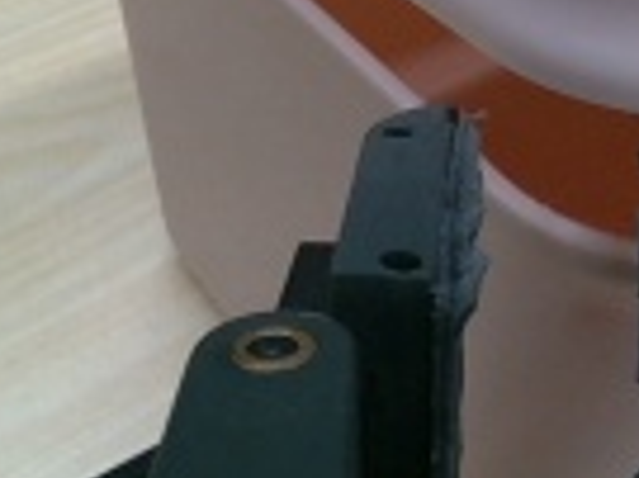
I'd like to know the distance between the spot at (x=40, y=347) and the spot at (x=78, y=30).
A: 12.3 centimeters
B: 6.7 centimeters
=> A: 12.3 centimeters
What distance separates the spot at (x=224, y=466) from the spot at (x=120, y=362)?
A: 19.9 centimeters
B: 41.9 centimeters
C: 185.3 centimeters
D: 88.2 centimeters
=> A: 19.9 centimeters
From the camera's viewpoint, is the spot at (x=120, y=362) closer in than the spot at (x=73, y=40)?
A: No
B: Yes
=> B: Yes
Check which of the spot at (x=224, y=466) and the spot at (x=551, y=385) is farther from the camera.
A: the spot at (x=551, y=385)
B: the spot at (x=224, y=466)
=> A: the spot at (x=551, y=385)
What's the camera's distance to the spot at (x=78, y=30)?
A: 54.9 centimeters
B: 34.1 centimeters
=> B: 34.1 centimeters
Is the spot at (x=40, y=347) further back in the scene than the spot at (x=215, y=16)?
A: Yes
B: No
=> A: Yes
